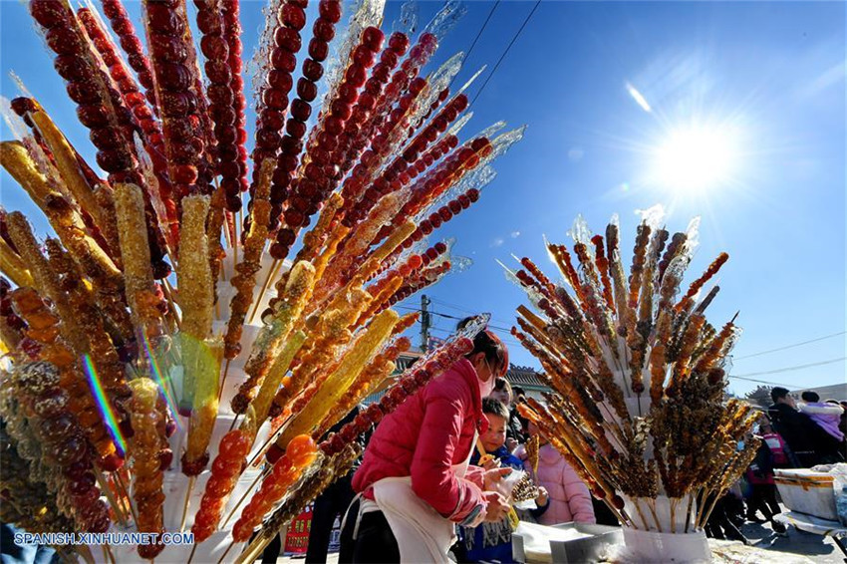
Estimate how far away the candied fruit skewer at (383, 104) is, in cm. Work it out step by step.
Endpoints: (423, 32), (346, 206)
Actual size ≈ 44.9 cm
Size in pixels = √((423 − 346)² + (206 − 32)²) = 190 px
Focal length ≈ 440 px
Depth = focal length × actual size ÷ size in pixels = 440 × 44.9 ÷ 190 = 104.0 cm
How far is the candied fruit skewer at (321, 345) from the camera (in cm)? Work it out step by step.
Endpoints: (358, 288), (275, 418)
Actual size ≈ 28.3 cm
Size in pixels = √((358 − 275)² + (418 − 288)²) = 154 px
Depth = focal length × actual size ÷ size in pixels = 440 × 28.3 ÷ 154 = 80.9 cm
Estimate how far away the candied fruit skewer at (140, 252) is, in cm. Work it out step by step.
Endpoints: (125, 183), (150, 339)
Actual size ≈ 25.5 cm
Size in pixels = √((150 − 125)² + (339 − 183)²) = 158 px
Depth = focal length × actual size ÷ size in pixels = 440 × 25.5 ÷ 158 = 71.0 cm
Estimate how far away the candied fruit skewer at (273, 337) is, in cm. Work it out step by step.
Endpoints: (313, 264), (232, 406)
Actual size ≈ 28.3 cm
Size in pixels = √((313 − 232)² + (406 − 264)²) = 163 px
Depth = focal length × actual size ÷ size in pixels = 440 × 28.3 ÷ 163 = 76.4 cm
